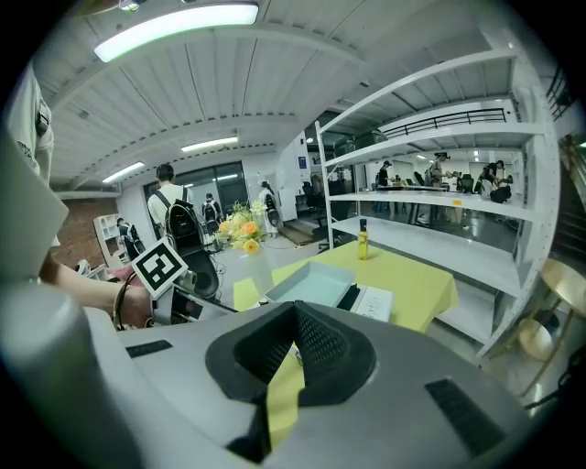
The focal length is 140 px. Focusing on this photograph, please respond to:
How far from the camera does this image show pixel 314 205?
15.300 ft

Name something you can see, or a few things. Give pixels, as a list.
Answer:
- pan (316, 283)

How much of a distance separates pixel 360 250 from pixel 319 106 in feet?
9.023

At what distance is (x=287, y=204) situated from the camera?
4.550 metres

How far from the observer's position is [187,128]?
187.3 cm

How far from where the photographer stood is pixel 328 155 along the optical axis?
5038 millimetres

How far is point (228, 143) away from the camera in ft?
10.843

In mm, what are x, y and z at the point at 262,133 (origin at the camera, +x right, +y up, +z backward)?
(-839, 2713, -3191)

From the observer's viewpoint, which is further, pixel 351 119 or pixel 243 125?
pixel 243 125

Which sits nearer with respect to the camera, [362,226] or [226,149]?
[362,226]

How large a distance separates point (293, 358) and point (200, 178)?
5326mm

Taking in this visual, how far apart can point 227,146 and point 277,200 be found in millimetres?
2306

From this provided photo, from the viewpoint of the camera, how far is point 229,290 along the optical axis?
1830mm

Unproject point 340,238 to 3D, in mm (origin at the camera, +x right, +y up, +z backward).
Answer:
(805, -72, -2335)

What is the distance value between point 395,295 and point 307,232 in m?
3.109

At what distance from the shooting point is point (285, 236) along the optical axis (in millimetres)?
3737

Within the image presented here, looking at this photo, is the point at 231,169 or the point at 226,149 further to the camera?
the point at 231,169

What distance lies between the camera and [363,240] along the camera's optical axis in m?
0.623
